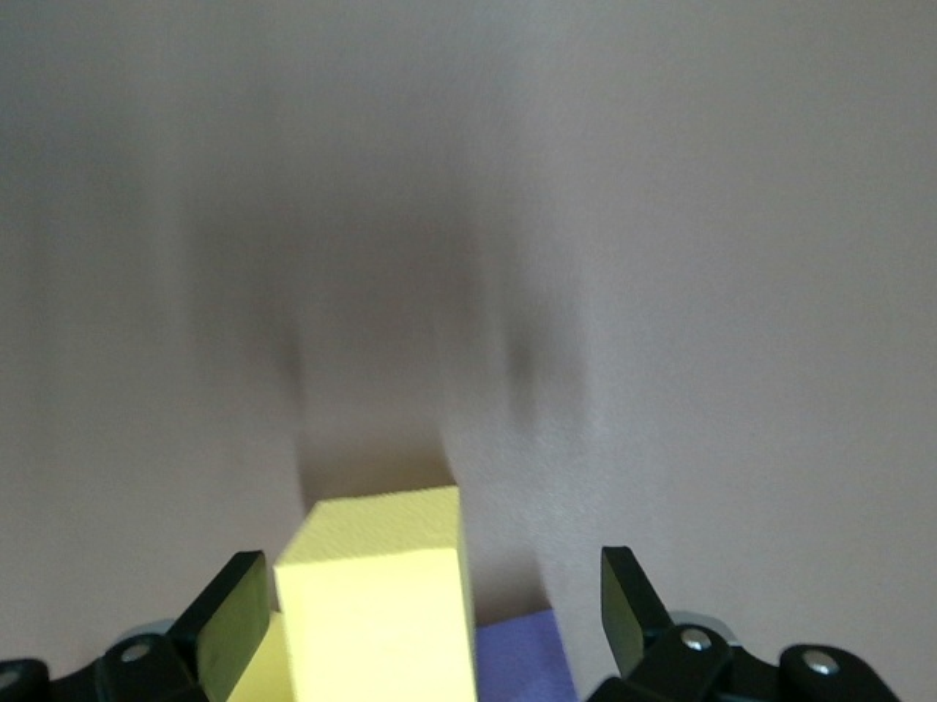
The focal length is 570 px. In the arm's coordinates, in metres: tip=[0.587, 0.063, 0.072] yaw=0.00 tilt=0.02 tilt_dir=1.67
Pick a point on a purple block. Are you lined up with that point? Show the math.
Purple block: at (520, 658)
Going straight down, the gripper lands at: (441, 504)
Offset right in the image ≈ 0.029 m
Offset up in the image ≈ -0.059 m
Image right, in the arm's axes = (cos(yaw), sin(yaw)) = (cos(0.00), sin(0.00)) = (1.000, 0.000)
Image up, in the arm's axes = (-sin(yaw), cos(yaw)) = (0.000, 1.000)
Move = offset right * image right + offset up * image up = 0.029 * (1.000, 0.000) + (-0.059) * (0.000, 1.000) = (0.029, -0.059) m
New position = tip + move = (0.587, 0.063) + (0.029, -0.059) = (0.616, 0.004) m
Distance to move = sqrt(0.029^2 + (-0.059)^2) = 0.066 m
Lined up (within 0.02 m)? 0.066 >= 0.02, so no
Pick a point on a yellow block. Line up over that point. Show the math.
Yellow block: at (378, 600)
Going straight down, the gripper lands at: (441, 504)
Offset right in the image ≈ -0.019 m
Offset up in the image ≈ -0.022 m
Image right, in the arm's axes = (cos(yaw), sin(yaw)) = (cos(0.00), sin(0.00)) = (1.000, 0.000)
Image up, in the arm's axes = (-sin(yaw), cos(yaw)) = (0.000, 1.000)
Move = offset right * image right + offset up * image up = -0.019 * (1.000, 0.000) + (-0.022) * (0.000, 1.000) = (-0.019, -0.022) m
New position = tip + move = (0.587, 0.063) + (-0.019, -0.022) = (0.568, 0.041) m
Distance to move = sqrt((-0.019)^2 + (-0.022)^2) = 0.029 m
Lined up already (within 0.02 m)? 0.029 >= 0.02, so no
